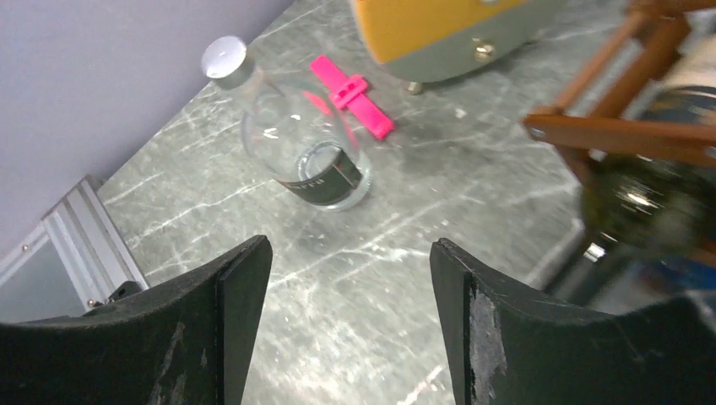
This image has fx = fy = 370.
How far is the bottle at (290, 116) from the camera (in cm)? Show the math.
Actual size ≈ 8.5 cm
Edges: (251, 156), (319, 88)
Size in the image = √((319 − 251)² + (156 − 88)²) = 96 px
Distance = focal length × actual size ÷ size in the image = 370 × 8.5 ÷ 96 = 32.8 cm
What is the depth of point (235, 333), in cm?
11.1
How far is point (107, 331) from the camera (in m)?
0.058
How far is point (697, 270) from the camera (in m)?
0.262
